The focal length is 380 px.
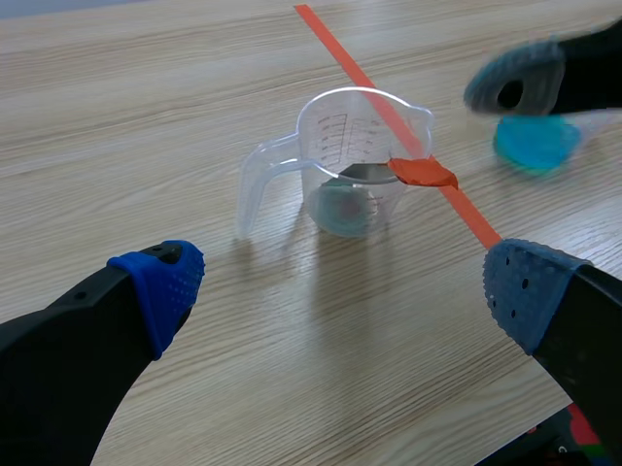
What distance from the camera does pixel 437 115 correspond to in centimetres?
41.1

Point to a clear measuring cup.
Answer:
(340, 165)

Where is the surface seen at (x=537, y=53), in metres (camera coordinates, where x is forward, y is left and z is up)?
(0.125, -0.074, 0.062)

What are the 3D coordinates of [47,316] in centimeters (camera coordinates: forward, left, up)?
(6.6, 4.7, -1.3)

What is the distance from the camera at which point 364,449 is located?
23.7cm

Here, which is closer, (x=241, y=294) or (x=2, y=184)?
(x=241, y=294)

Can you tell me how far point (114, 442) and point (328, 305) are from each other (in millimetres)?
160

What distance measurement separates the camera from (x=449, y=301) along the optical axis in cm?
29.5

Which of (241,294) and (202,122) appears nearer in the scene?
(241,294)

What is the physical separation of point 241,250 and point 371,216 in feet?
0.345

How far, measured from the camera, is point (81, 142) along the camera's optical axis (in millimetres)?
349

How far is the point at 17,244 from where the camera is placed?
28.9cm

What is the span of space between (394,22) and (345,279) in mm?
394

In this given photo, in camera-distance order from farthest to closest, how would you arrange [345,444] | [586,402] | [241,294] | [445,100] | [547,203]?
[445,100] > [547,203] > [241,294] > [345,444] > [586,402]

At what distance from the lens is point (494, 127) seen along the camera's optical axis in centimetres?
40.8

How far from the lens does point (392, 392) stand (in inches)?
10.06

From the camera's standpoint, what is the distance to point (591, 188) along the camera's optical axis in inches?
14.66

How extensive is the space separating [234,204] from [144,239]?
0.077 metres
